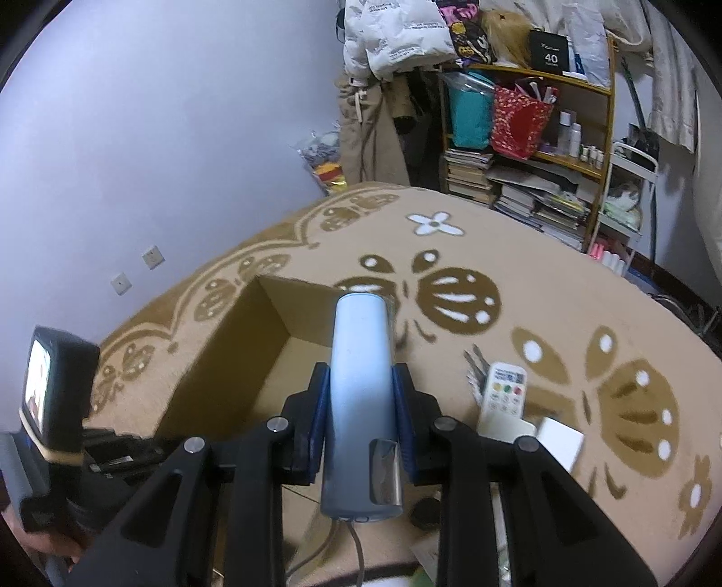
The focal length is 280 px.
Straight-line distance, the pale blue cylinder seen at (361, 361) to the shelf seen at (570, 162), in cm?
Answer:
Roughly 108.5 centimeters in a straight line.
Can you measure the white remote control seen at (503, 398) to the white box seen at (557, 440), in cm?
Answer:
7.3 centimeters
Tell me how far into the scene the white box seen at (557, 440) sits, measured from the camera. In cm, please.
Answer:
18.4 centimeters from the camera.
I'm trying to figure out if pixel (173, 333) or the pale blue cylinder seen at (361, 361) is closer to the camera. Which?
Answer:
The nearer one is the pale blue cylinder seen at (361, 361).
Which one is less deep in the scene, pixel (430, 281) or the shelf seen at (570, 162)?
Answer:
Pixel (430, 281), it seems.
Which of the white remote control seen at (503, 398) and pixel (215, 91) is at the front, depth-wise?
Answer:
The closer one is the white remote control seen at (503, 398).
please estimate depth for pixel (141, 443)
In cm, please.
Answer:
14.3 centimeters or so.
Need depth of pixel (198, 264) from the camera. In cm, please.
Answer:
Estimated at 113.6 centimeters.
